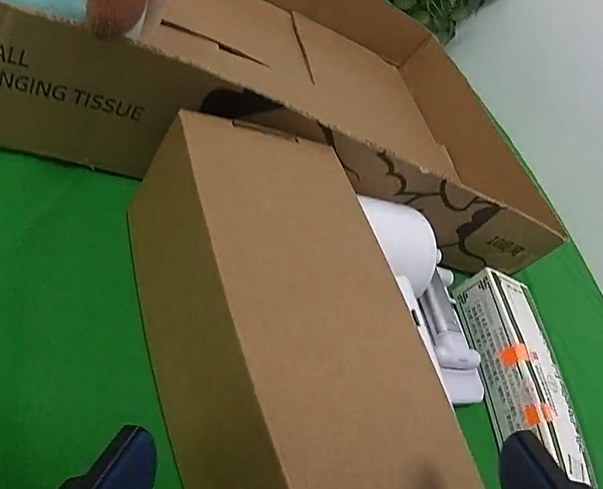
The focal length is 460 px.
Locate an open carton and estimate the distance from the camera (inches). x=37, y=98, 6.1 inches
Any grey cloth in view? no
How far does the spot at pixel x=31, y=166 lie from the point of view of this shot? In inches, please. 7.0 inches
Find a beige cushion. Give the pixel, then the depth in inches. no beige cushion visible
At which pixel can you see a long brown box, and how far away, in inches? x=322, y=382, 4.9 inches
